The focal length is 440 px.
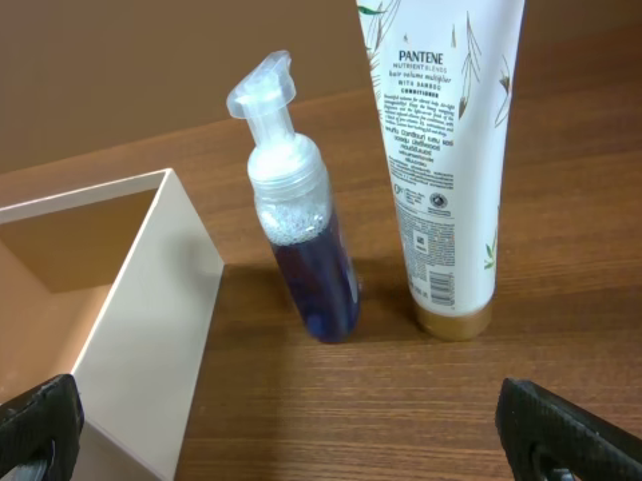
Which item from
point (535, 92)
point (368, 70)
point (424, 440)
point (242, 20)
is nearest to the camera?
point (424, 440)

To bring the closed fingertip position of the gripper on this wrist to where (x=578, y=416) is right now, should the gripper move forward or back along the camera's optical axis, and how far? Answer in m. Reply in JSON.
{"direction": "back", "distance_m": 0.020}

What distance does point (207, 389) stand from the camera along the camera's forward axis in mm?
288

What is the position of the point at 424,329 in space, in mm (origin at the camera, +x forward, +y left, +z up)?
(283, -66, -57)

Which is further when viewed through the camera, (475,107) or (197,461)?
(197,461)

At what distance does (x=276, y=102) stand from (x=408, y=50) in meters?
0.06

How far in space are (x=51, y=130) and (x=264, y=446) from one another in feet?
2.01

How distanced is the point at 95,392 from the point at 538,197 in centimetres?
33.2

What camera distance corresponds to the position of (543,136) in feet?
1.33

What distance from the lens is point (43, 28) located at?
0.54 m

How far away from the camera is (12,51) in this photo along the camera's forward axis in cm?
55.8

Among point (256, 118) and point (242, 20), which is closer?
point (256, 118)

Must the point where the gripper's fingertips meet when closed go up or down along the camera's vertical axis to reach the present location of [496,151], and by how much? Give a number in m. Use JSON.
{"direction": "up", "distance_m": 0.072}

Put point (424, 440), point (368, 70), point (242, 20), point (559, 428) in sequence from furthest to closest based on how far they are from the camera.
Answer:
1. point (368, 70)
2. point (242, 20)
3. point (424, 440)
4. point (559, 428)

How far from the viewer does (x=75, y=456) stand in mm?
90

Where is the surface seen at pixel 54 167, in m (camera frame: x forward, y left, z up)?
(0.658, 0.419, 0.114)

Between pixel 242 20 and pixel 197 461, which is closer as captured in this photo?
pixel 197 461

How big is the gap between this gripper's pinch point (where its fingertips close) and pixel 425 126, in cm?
13.2

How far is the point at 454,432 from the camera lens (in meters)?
0.23

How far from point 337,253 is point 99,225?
21.6 centimetres

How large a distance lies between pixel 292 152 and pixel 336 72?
38.9 cm

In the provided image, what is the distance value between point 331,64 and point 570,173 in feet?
1.06

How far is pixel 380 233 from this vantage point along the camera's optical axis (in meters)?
0.36

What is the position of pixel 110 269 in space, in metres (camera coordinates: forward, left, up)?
(0.384, 0.191, -0.026)

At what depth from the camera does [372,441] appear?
23.8 cm

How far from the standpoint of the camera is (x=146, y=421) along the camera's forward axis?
229mm

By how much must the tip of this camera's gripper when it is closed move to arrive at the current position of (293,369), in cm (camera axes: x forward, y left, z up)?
(18.9, 1.4, -5.0)
